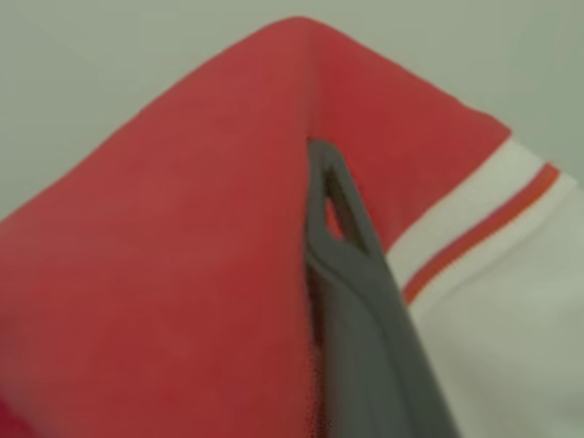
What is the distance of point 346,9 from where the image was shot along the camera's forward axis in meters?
0.329

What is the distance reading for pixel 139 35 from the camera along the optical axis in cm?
29.2

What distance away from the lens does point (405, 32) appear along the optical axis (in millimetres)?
352

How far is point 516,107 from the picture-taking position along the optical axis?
1.367ft

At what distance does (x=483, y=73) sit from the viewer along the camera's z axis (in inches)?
15.43

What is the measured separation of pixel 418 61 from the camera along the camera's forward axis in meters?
0.366

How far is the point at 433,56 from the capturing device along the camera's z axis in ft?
1.210

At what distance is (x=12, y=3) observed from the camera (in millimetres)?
260

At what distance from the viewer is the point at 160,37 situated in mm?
297
